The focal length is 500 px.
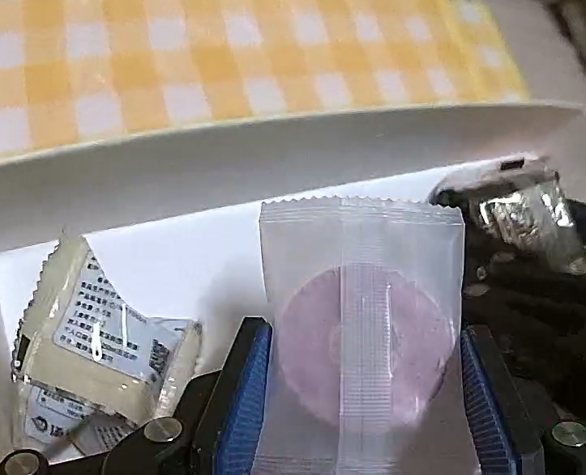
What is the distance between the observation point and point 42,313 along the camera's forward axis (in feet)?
0.48

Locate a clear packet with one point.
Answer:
(361, 339)

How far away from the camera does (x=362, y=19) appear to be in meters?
0.26

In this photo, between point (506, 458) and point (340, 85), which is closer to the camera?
point (506, 458)

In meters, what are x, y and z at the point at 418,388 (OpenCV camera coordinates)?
(0.028, 0.035, 0.113)

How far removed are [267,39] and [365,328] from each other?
0.16m

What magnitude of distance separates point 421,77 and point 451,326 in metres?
0.18

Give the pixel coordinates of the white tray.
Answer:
(219, 161)

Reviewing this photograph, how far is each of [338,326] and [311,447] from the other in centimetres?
2.9

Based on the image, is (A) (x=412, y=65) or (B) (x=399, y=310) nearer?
(B) (x=399, y=310)

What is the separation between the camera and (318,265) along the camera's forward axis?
12.4cm

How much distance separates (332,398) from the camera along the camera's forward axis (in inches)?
4.48

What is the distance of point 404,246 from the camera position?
0.407ft

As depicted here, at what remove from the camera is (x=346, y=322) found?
0.12 meters

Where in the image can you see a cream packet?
(97, 339)

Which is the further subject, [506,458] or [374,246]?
[374,246]

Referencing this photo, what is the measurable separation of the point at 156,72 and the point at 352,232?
0.12 metres

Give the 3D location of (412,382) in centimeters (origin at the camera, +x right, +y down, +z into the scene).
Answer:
(2.7, 3.4, 11.4)

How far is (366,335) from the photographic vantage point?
118mm

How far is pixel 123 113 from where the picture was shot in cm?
18.1
